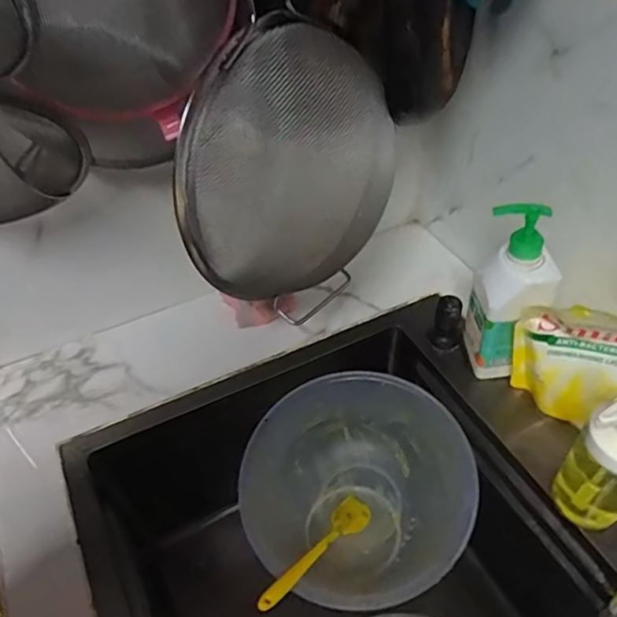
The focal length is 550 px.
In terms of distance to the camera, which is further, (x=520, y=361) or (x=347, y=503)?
(x=347, y=503)

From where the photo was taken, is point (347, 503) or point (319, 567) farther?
point (347, 503)

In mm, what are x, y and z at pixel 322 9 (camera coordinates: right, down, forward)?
(13, -259, 489)

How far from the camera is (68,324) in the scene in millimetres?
656

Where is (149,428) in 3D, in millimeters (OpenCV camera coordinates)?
(-162, 123, 574)

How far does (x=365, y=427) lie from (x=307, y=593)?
8.74 inches

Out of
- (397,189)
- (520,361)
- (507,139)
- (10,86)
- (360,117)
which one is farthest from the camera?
(397,189)

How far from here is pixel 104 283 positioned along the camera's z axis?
65.0 cm

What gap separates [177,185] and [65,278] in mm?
255

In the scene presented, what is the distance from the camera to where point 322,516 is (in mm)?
655

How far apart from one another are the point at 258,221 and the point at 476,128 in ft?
1.079

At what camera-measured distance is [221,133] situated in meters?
0.433

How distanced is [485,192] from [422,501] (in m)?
0.380

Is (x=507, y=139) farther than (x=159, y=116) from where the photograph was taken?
Yes

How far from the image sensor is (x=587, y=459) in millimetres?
463

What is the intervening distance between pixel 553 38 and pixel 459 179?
8.79 inches

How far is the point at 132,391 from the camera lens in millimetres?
605

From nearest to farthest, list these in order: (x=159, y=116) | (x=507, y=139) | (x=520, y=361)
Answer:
(x=159, y=116), (x=520, y=361), (x=507, y=139)

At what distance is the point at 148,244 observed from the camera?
0.639 metres

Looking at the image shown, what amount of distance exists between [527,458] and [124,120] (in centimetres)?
51.8

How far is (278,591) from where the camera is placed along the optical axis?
49.0cm

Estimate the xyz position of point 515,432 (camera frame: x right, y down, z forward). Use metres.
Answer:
(0.231, 0.139, 0.601)

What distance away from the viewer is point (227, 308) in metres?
0.688
